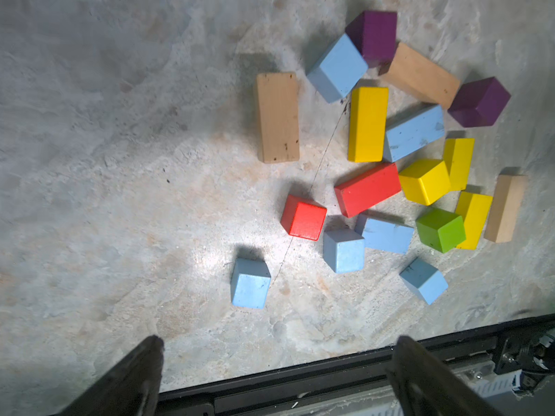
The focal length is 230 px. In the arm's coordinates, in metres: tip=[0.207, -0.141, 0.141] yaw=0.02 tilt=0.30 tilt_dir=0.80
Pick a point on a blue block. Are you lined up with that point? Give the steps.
Blue block: at (338, 70)
Where the gripper would land: (246, 230)
Gap right in the picture ~ 0.072 m
Gap up in the picture ~ 0.126 m
Picture right, in the arm's axes = (cos(yaw), sin(yaw)) = (cos(0.02), sin(0.02)) = (1.000, 0.020)
Picture up, in the arm's axes = (-sin(yaw), cos(yaw)) = (-0.020, 1.000)
Move = gap right * picture right + gap up * picture up = 0.072 * (1.000, 0.020) + 0.126 * (-0.020, 1.000) = (0.069, 0.127) m
Target = tip + move = (0.207, -0.141) + (0.069, 0.127) = (0.276, -0.014) m
Distance to move = sqrt(0.069**2 + 0.127**2) = 0.145 m
Lined up (within 0.02 m)? 0.145 >= 0.02, so no
